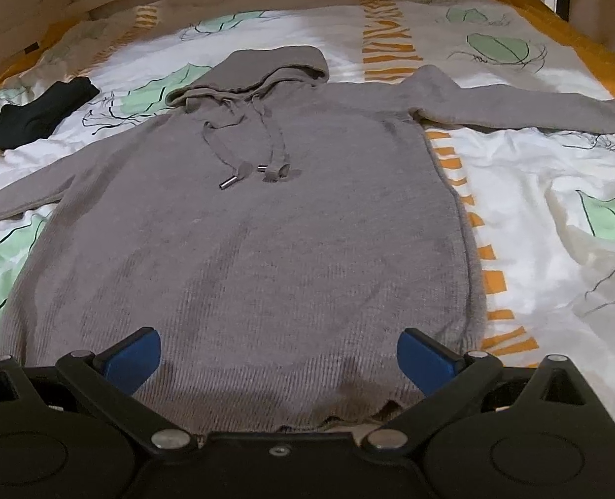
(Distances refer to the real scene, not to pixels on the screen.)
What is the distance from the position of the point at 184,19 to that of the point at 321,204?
1105 millimetres

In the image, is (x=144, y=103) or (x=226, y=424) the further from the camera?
(x=144, y=103)

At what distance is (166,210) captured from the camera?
33.4 cm

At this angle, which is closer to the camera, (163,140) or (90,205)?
(90,205)

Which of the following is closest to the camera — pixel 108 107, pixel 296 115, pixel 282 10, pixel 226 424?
pixel 226 424

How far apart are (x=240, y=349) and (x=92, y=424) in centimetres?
17.6

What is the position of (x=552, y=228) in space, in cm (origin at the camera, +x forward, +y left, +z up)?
(25.5, -20.3, 1.7)

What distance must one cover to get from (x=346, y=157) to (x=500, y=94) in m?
0.253

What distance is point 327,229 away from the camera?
11.28 inches

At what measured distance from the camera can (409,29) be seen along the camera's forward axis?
25.10 inches

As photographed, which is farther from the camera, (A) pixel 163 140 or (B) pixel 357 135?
(A) pixel 163 140

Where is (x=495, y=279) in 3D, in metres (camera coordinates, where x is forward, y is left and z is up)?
(0.230, -0.130, -0.021)

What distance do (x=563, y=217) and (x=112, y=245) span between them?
0.397 m

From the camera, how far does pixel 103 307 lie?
25.7 centimetres

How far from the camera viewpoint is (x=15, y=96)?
72.2 centimetres

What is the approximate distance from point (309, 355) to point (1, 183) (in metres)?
0.637

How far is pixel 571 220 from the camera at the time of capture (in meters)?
0.242

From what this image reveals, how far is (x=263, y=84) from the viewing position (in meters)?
0.485

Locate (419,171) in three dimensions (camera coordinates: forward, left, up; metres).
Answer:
(0.321, -0.103, 0.071)

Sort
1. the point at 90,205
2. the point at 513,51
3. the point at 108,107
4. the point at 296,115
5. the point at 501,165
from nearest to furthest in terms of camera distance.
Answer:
the point at 501,165 → the point at 90,205 → the point at 296,115 → the point at 513,51 → the point at 108,107

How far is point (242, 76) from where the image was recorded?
1.767 ft

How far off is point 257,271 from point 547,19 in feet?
3.123

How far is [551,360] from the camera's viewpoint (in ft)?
0.259
